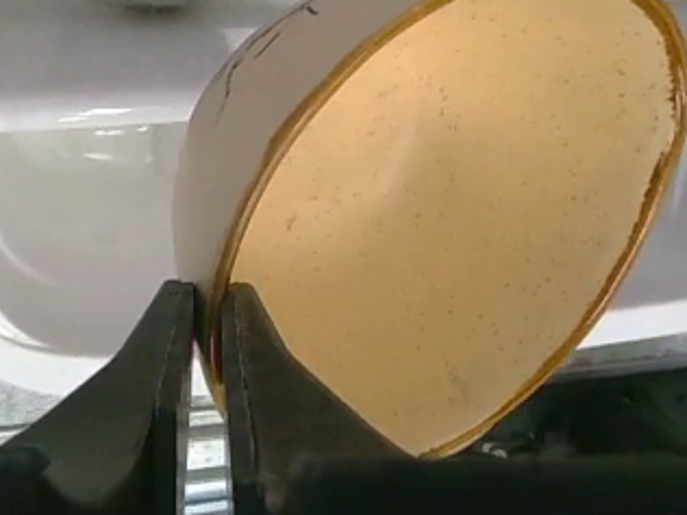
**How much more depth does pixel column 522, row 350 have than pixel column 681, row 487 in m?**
Looks like 0.172 m.

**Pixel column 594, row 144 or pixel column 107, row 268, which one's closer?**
pixel column 594, row 144

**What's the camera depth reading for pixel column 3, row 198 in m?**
It's roughly 0.270 m from the lens.

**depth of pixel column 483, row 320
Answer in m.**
About 0.210 m.

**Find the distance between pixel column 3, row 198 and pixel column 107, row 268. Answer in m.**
That's roughly 0.046 m.

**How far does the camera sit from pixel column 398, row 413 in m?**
The camera is 0.200 m from pixel column 398, row 413.

